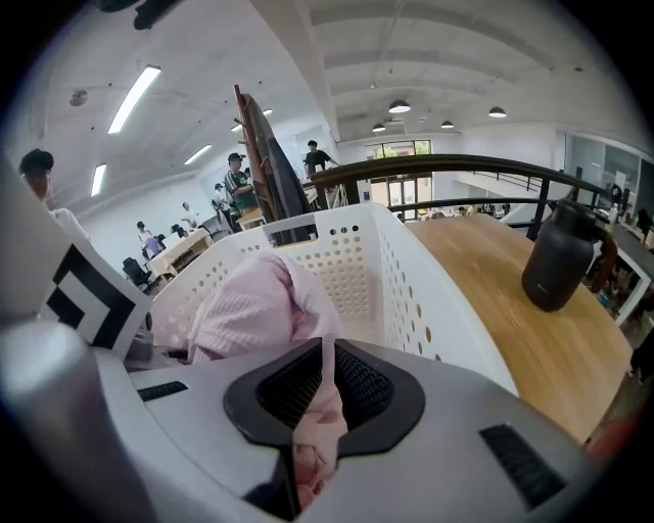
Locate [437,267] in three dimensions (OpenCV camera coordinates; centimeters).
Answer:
(5.7, 0.3, 7.1)

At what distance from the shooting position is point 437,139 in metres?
4.557

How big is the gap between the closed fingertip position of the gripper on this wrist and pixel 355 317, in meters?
0.184

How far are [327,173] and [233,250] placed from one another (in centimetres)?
57.9

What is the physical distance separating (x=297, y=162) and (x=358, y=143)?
2622mm

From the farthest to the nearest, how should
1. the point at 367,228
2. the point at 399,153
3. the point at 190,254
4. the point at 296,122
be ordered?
the point at 399,153 → the point at 296,122 → the point at 190,254 → the point at 367,228

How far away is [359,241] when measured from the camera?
20.7cm

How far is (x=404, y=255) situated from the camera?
120 millimetres

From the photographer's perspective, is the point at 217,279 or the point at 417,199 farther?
the point at 417,199

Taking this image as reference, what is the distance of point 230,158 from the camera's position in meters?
1.678

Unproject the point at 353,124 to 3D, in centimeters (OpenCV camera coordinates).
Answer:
(90.7, -505.3, 447.0)

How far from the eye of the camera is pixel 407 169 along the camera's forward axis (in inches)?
23.03

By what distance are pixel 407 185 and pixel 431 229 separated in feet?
22.179

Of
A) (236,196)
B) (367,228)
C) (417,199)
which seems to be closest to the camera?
(367,228)

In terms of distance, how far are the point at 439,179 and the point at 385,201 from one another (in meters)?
2.600

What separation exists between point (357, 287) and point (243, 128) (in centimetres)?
112.1

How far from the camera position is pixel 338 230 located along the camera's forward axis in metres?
0.203

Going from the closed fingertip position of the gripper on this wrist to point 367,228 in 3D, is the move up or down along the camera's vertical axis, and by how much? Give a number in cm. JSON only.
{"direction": "up", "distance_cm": 9.8}

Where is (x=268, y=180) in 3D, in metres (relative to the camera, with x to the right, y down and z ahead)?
(-0.383, -0.525, 0.881)

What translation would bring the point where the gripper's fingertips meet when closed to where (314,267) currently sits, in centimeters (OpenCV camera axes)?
(-1.5, -4.6, 12.9)

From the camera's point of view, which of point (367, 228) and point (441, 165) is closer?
point (367, 228)

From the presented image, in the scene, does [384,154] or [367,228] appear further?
[384,154]

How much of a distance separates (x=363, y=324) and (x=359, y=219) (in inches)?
7.47

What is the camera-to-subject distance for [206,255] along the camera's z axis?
19.5cm

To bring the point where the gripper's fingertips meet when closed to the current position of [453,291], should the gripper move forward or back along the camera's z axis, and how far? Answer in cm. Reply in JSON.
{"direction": "back", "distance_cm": 4.9}

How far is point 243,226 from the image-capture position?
1.830 meters

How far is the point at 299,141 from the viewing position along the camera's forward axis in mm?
3993
